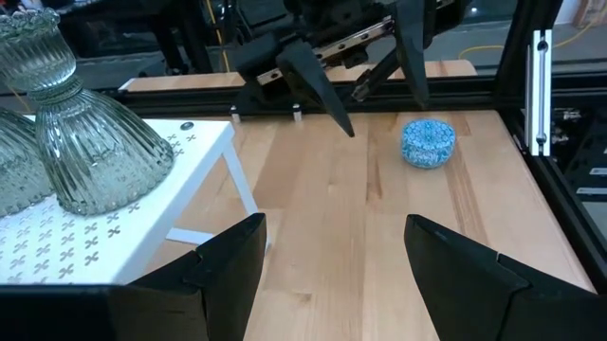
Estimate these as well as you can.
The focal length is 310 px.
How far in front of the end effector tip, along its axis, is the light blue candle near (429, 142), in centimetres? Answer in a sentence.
The gripper's remaining advance to be level with the light blue candle near (429, 142) is 25.8 cm.
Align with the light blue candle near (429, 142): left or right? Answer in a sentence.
To line up with the light blue candle near (429, 142), the gripper must shift right.
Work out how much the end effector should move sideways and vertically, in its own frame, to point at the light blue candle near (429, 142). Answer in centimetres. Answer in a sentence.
The alignment correction needed for the light blue candle near (429, 142) in the tool frame is 13.5 cm right and 3.4 cm down.
